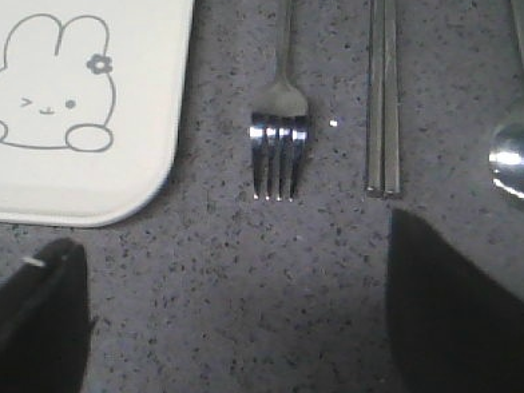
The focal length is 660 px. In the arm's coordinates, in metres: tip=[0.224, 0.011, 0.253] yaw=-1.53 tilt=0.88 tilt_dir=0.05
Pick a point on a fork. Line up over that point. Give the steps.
Fork: pixel (285, 83)
Spot straight below the gripper: (251, 384)
Error right in the image ≈ 0.019 m
Error up in the image ≈ 0.122 m
Image right, in the arm's axes = (cos(yaw), sin(yaw)) = (cos(-1.53), sin(-1.53)) = (0.041, -0.999)
Image up, in the arm's axes = (-sin(yaw), cos(yaw)) = (0.999, 0.041)
Move = error right × image right + error up × image up = 0.019 × (0.041, -0.999) + 0.122 × (0.999, 0.041) = (0.123, -0.014) m
New position = tip + move = (0.224, 0.011) + (0.123, -0.014) = (0.347, -0.003) m
Distance to move = √(0.123² + (-0.014)²) = 0.124 m
Lined up before the move (within 0.02 m)? 0.124 ≥ 0.02, so no
